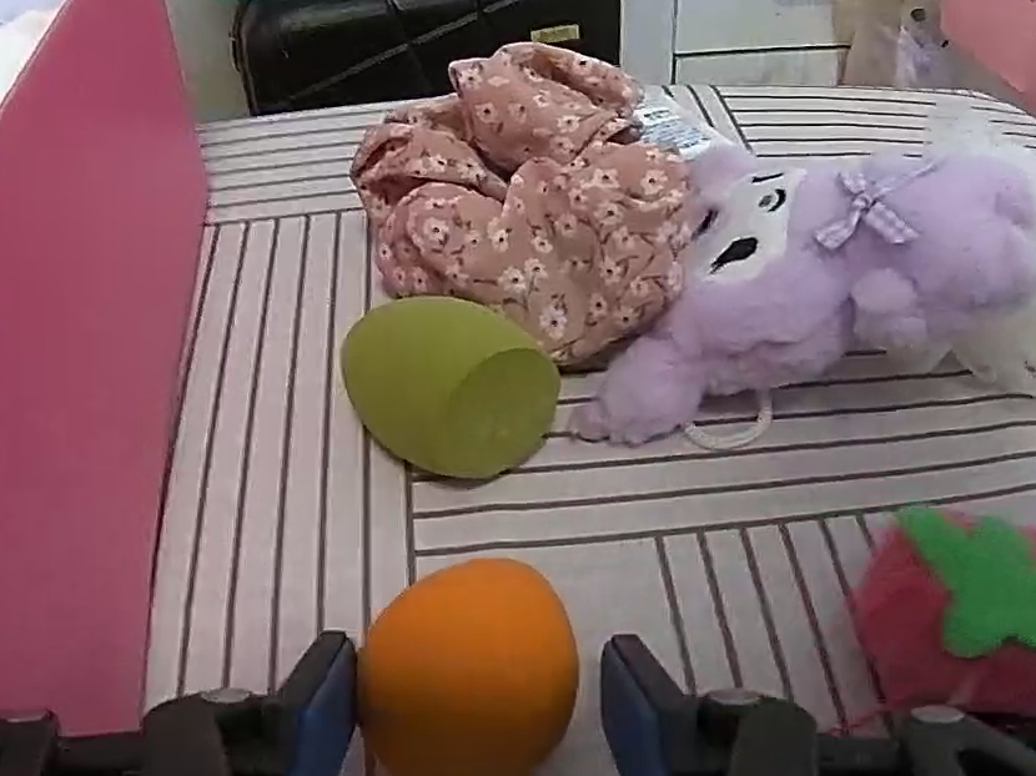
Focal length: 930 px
Numbering the items starting from the image's left edge, which gets number 1, the purple plush toy near (853, 270) or the orange foam ball near (467, 679)? -> the orange foam ball
Which way would a fan aimed from the purple plush toy near (853, 270) at the orange foam ball near (467, 679) push the air, left or right as seen by the camera? -> left
Treating the picture as a map oriented with south at the top, which is further south: the orange foam ball near (467, 679) or the green foam egg near (448, 387)? -> the green foam egg
